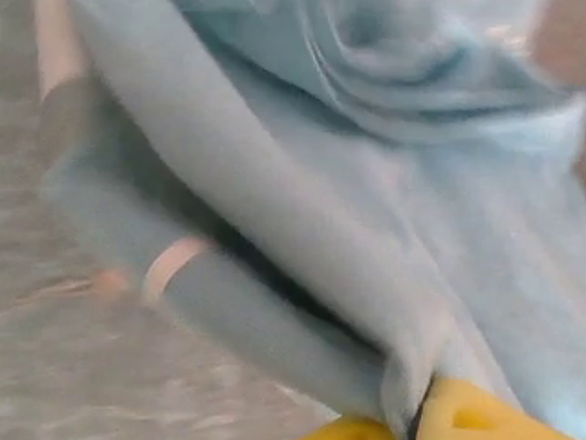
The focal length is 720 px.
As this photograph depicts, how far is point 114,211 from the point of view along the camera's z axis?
0.125 metres

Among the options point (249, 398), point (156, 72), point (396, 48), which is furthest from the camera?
point (249, 398)

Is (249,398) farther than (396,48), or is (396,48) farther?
(249,398)

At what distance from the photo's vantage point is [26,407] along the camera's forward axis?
232 mm

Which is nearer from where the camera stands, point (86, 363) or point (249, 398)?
point (86, 363)

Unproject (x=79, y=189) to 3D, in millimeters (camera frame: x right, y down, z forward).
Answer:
(-35, -5, 126)

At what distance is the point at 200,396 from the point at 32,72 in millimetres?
135

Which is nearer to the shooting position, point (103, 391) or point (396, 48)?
point (396, 48)

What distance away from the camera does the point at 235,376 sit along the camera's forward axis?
28.5 cm

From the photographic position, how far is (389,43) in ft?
0.730

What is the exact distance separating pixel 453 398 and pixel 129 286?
0.572 ft

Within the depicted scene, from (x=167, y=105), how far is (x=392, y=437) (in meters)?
0.066

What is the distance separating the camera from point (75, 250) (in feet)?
0.733

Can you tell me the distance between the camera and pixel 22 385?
22.8 cm

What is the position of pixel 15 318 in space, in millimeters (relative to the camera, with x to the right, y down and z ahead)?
(-77, 27, 219)

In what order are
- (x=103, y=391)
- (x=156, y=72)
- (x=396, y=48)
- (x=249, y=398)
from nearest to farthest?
(x=156, y=72), (x=396, y=48), (x=103, y=391), (x=249, y=398)

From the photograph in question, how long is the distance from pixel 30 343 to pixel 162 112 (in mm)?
130

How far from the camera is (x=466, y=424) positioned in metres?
0.076

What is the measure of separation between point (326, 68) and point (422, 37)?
0.155 feet

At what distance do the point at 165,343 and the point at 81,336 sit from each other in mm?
32

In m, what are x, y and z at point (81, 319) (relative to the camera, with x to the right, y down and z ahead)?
(-0.063, 0.030, 0.233)

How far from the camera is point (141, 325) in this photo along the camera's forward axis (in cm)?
24.8

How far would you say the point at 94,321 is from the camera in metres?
0.236
